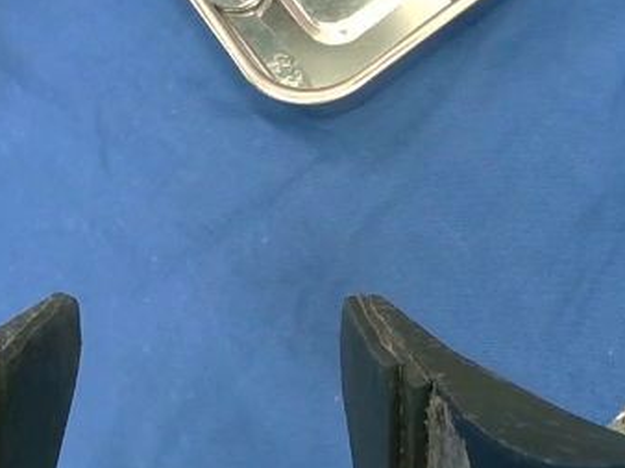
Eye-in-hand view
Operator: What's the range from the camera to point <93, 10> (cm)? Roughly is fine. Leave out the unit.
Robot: 31
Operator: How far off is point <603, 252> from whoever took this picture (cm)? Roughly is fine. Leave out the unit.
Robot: 27
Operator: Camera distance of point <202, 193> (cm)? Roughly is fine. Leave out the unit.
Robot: 29
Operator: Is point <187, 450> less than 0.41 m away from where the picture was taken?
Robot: Yep.
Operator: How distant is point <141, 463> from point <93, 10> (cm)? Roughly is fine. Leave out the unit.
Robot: 19
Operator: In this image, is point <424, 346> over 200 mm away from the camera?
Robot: Nope.
